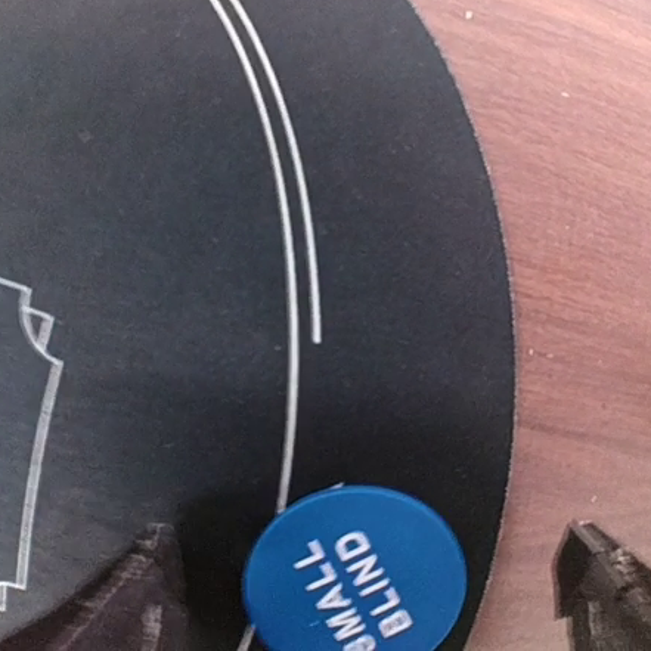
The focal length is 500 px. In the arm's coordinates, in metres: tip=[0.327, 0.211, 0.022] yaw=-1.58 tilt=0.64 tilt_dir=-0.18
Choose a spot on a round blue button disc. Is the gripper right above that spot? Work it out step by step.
Round blue button disc: at (359, 570)
Going straight down, the gripper lands at: (369, 555)
Error right in the image ~ -0.002 m
Error up in the image ~ -0.004 m
Image right, in the arm's axes = (cos(yaw), sin(yaw)) = (cos(-1.58), sin(-1.58)) = (-0.009, -1.000)
Image up, in the arm's axes = (-sin(yaw), cos(yaw)) = (1.000, -0.009)
Move = error right * image right + error up * image up = -0.002 * (-0.009, -1.000) + (-0.004) * (1.000, -0.009) = (-0.004, 0.002) m
Goal = tip + move = (0.327, 0.211) + (-0.004, 0.002) = (0.323, 0.213) m
Distance to move = sqrt((-0.004)**2 + 0.002**2) = 0.004 m
Lined up (within 0.02 m)? 0.004 < 0.02, so yes
